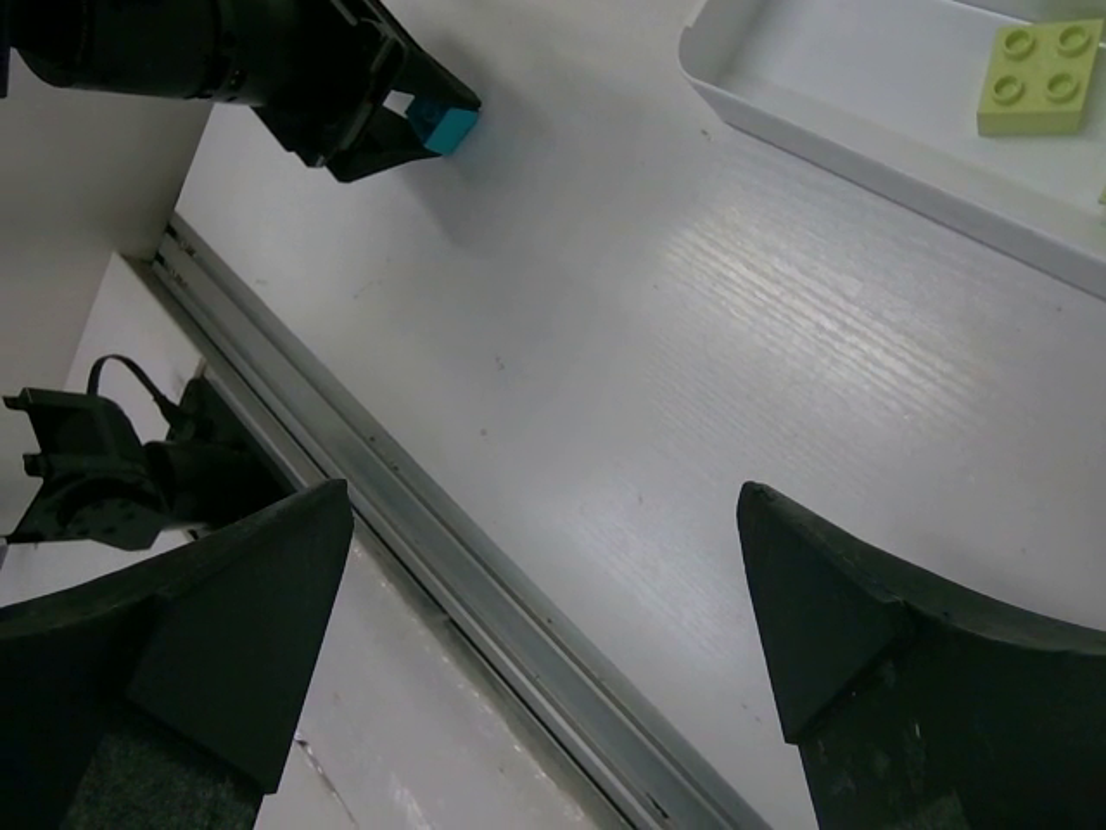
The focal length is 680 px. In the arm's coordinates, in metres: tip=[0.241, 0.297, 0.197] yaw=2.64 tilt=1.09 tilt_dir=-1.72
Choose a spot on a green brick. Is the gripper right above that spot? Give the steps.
Green brick: pixel (1042, 64)
Where the gripper would land: (781, 492)
Error right in the picture ~ 0.104 m
Error up in the picture ~ 0.148 m
Picture right, in the arm's axes = (cos(yaw), sin(yaw)) = (cos(2.64), sin(2.64)) = (-0.877, 0.481)
Picture up, in the arm's axes = (-sin(yaw), cos(yaw)) = (-0.481, -0.877)
Move = error right * picture right + error up * picture up = 0.104 * (-0.877, 0.481) + 0.148 * (-0.481, -0.877) = (-0.162, -0.080) m
Target = tip + move = (0.241, 0.297) + (-0.162, -0.080) = (0.079, 0.217) m
Length of the move = sqrt((-0.162)**2 + (-0.080)**2) = 0.181 m
Lined up (within 0.02 m)? 0.181 >= 0.02, so no
